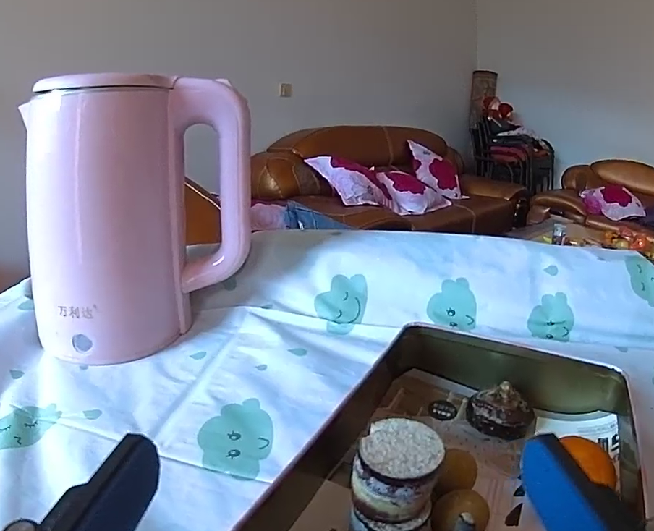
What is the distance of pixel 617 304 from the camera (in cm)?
34.8

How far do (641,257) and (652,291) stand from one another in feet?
0.15

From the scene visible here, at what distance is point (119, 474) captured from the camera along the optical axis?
0.264ft

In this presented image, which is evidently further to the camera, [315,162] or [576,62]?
[576,62]

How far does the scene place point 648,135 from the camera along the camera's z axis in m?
3.11

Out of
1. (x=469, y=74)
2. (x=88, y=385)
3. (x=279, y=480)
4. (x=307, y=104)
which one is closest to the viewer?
(x=279, y=480)

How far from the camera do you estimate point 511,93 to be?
3955 millimetres

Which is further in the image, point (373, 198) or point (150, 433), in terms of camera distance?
point (373, 198)

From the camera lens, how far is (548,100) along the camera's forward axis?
3.71 metres

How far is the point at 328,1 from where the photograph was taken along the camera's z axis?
8.751 feet

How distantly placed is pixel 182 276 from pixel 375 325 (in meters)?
0.17

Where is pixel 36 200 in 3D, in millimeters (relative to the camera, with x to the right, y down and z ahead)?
(-213, -54, 274)

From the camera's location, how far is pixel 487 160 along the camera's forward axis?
147.40 inches

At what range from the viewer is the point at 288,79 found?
2613 mm

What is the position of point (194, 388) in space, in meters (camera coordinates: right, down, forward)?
(-0.090, 0.081, 0.280)

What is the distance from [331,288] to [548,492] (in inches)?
12.15

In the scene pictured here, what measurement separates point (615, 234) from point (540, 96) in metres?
2.56

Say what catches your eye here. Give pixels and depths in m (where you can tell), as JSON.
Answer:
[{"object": "pink metal tin", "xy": [495, 339]}, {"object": "tall pink kettle", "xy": [112, 222], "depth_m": 0.290}]
